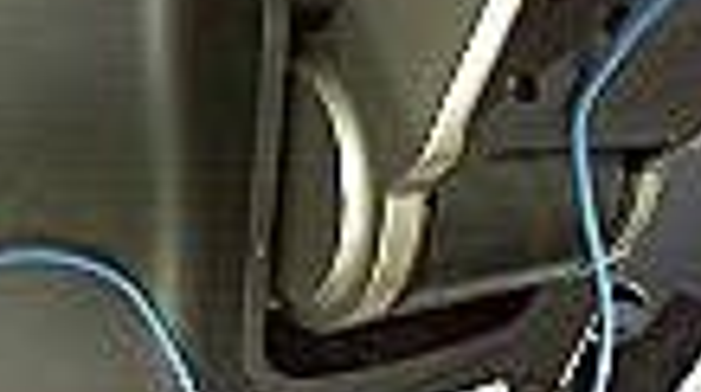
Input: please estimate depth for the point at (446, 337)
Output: approx. 34.2 cm
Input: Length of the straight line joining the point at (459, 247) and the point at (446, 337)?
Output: approx. 13.6 cm
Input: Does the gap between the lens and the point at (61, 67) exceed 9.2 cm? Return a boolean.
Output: true
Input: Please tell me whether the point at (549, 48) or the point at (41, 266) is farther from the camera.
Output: the point at (41, 266)
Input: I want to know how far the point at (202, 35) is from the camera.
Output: approx. 23.0 cm
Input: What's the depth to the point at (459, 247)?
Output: approx. 22.3 cm
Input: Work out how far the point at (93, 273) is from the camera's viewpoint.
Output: approx. 23.4 cm
